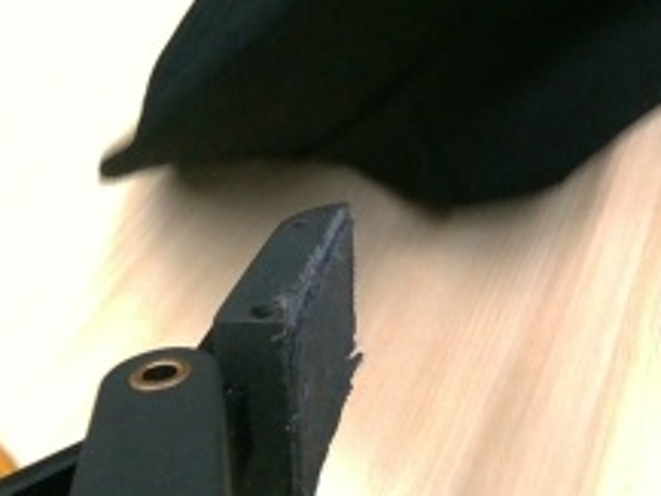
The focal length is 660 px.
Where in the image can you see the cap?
(479,16)

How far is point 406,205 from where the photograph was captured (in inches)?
10.46

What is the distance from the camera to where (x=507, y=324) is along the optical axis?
0.742ft

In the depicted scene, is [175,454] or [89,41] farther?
[89,41]

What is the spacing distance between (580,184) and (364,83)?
0.10 metres

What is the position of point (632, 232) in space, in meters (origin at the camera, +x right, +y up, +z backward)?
(0.113, 0.005, -0.234)

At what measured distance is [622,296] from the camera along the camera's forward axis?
0.22m

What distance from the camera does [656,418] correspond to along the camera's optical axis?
19.6cm

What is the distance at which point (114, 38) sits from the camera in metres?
0.38

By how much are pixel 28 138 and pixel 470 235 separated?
0.711 feet

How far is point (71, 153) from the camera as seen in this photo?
0.33 metres

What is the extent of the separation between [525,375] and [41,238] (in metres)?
0.20

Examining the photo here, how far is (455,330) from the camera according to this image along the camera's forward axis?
0.23 meters

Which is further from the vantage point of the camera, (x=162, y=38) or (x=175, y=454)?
(x=162, y=38)

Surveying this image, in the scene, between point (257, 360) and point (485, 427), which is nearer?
point (257, 360)

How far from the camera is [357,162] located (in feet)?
0.92

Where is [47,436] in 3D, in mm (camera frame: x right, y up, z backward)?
(-92, -62, -244)

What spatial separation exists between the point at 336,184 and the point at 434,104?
0.06 m
